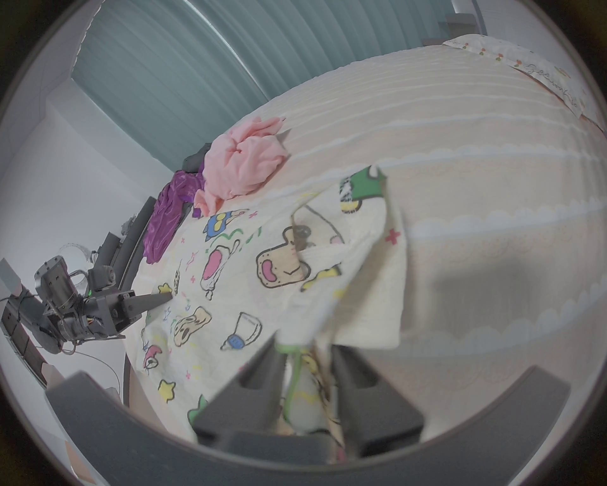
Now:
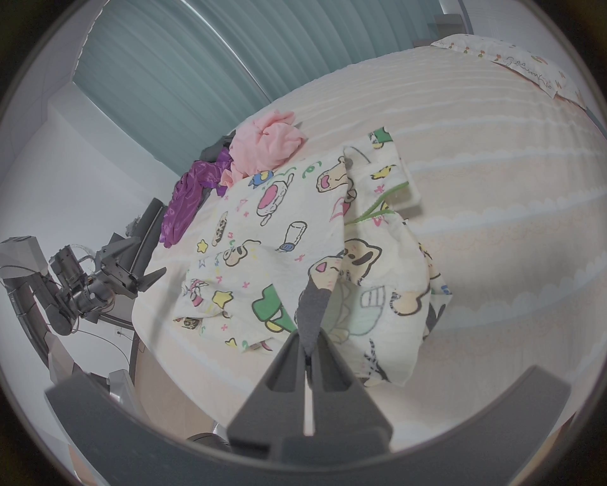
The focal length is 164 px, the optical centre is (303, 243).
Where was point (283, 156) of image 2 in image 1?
[257, 180]
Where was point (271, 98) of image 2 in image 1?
[268, 96]
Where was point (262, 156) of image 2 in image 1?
[232, 180]
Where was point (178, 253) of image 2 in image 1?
[158, 275]
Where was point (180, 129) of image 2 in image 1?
[177, 127]
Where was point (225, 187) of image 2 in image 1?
[198, 210]
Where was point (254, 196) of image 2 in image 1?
[201, 257]
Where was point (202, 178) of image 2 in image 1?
[182, 191]
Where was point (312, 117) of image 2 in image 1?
[302, 125]
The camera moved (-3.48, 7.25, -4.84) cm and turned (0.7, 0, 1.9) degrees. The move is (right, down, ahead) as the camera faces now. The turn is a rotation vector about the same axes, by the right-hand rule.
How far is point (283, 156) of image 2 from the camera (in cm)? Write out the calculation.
In image 1: (257, 180)
Lens distortion: too large to triangulate
Depth ≈ 27.8 cm
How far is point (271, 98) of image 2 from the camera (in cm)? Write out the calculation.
In image 1: (268, 96)
Lens distortion: too large to triangulate
Depth ≈ 111.0 cm
